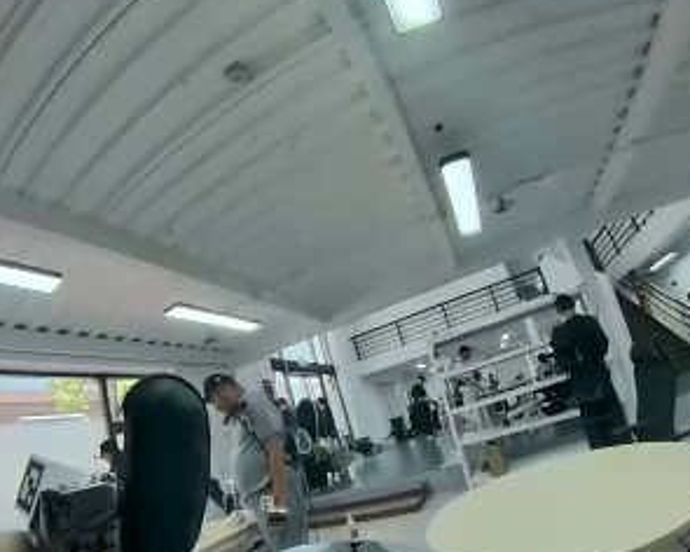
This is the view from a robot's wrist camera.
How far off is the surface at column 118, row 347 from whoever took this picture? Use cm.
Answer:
394.2 cm, roughly.
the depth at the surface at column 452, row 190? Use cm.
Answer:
It's about 253.3 cm away.
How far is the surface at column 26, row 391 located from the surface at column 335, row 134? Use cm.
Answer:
Straight line: 397.8 cm.
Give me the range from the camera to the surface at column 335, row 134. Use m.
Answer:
2.329 m.
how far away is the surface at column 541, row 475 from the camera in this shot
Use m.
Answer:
That's 1.222 m.
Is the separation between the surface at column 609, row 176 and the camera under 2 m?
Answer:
no
